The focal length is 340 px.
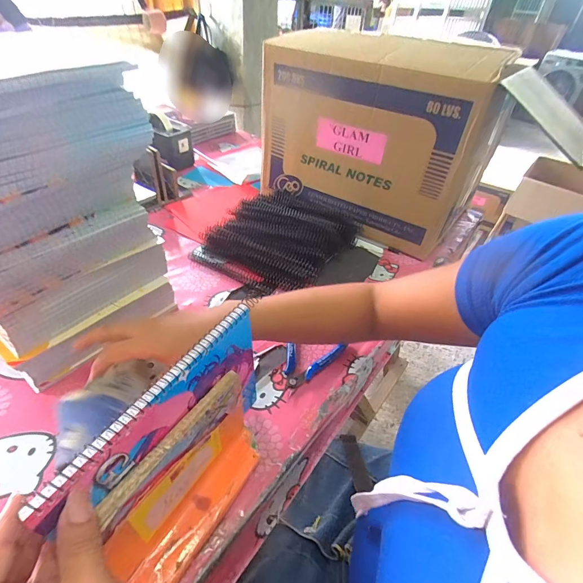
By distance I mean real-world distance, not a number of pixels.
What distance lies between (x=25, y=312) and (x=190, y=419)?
22.5 cm

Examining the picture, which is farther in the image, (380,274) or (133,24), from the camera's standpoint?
(133,24)

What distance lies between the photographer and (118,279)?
0.43 m

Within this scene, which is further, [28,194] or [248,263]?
[248,263]

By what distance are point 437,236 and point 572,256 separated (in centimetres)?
45.0

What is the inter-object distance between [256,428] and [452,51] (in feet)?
2.25

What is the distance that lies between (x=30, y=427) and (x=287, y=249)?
16.67 inches

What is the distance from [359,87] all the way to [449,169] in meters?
0.20

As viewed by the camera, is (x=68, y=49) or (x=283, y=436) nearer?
(x=283, y=436)

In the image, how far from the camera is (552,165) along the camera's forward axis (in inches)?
61.36

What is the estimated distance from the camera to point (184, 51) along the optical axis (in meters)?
1.85

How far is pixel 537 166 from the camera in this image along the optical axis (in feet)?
5.02

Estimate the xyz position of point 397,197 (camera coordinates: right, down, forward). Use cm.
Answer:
(19.1, -16.9, 61.6)

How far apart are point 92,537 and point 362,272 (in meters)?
0.52

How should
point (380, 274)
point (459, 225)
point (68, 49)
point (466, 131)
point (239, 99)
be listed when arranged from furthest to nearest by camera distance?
point (239, 99) > point (68, 49) > point (459, 225) > point (380, 274) > point (466, 131)

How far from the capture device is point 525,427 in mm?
179

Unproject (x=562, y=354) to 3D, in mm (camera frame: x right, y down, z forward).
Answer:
(143, 33, 181)

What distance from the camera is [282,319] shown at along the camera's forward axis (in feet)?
1.30

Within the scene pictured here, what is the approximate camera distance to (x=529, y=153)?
2165 mm

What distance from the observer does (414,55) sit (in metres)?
0.63

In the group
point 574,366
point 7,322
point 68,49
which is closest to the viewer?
point 574,366

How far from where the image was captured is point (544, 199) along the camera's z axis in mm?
1436

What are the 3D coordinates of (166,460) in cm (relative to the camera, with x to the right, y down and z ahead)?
(-9.4, 12.7, 25.8)
